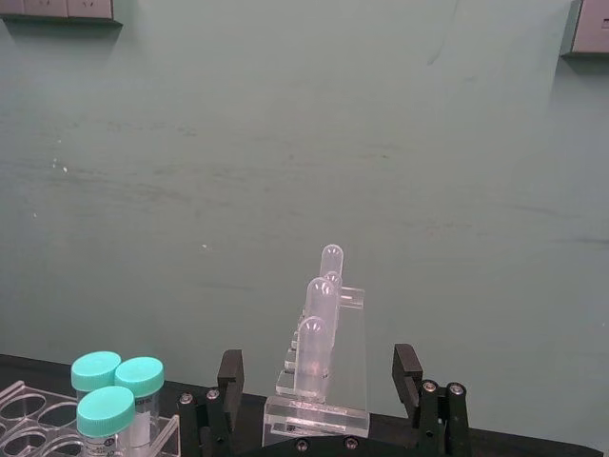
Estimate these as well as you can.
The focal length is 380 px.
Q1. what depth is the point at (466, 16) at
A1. It's about 63.4 cm away.

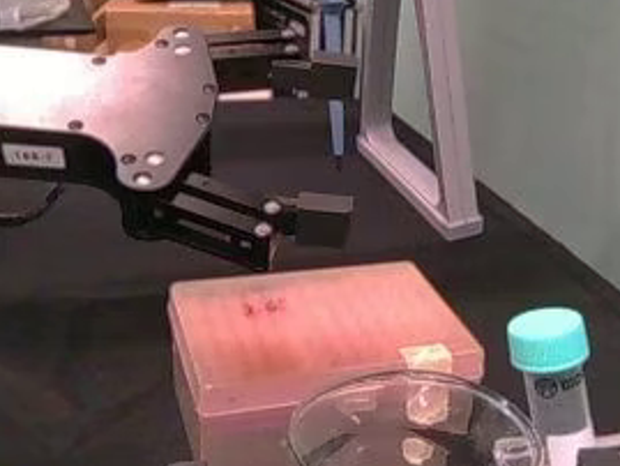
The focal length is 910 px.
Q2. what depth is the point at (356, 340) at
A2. It's about 37.0 cm away.

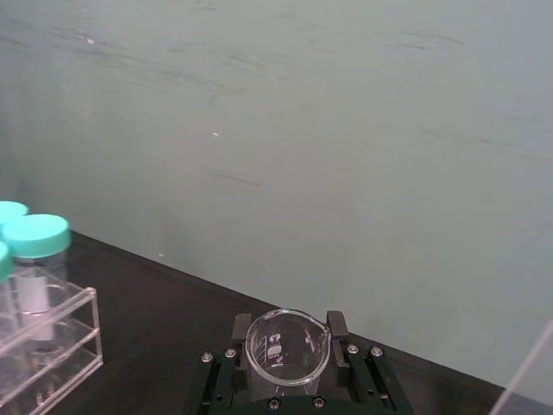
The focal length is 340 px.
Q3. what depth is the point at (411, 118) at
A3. It's about 57.2 cm away.

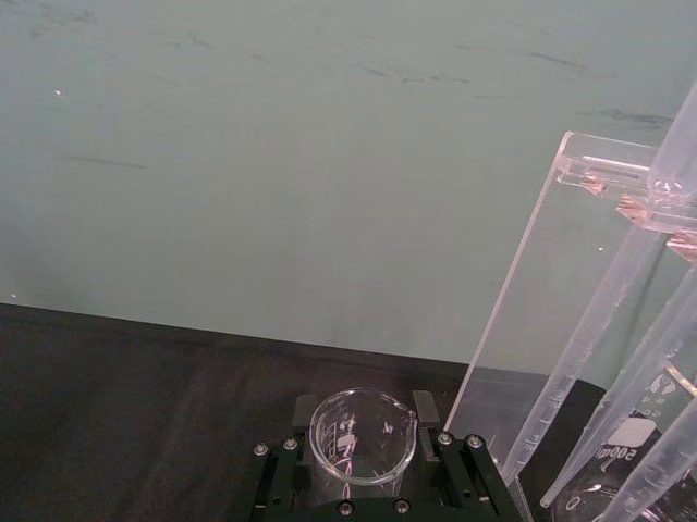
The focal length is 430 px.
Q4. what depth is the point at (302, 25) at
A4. It's about 51.9 cm away.

